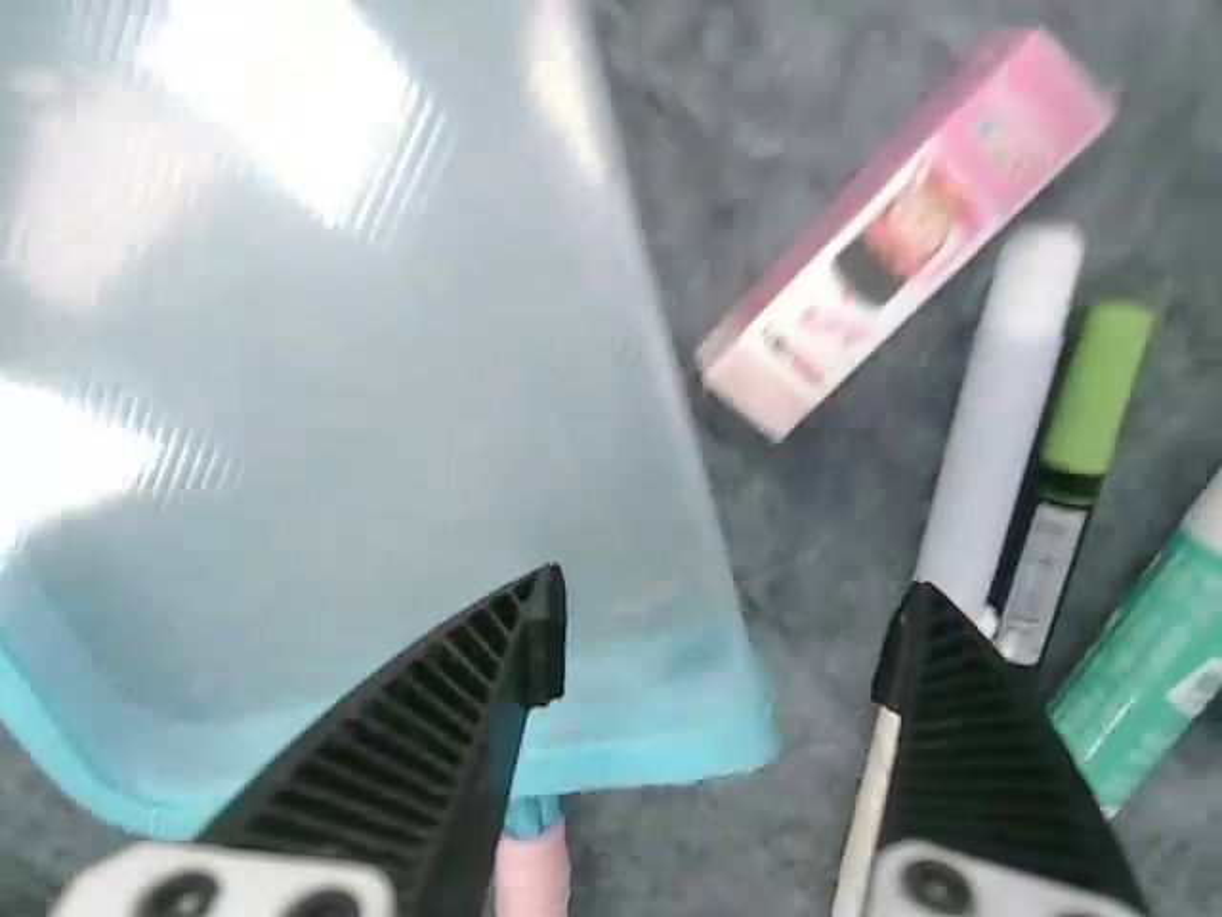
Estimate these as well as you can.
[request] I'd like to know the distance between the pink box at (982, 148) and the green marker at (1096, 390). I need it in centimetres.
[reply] 4.6 centimetres
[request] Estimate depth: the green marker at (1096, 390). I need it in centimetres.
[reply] 13.7 centimetres
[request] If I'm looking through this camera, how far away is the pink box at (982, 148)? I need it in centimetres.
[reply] 11.5 centimetres
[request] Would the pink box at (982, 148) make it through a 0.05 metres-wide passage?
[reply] Yes
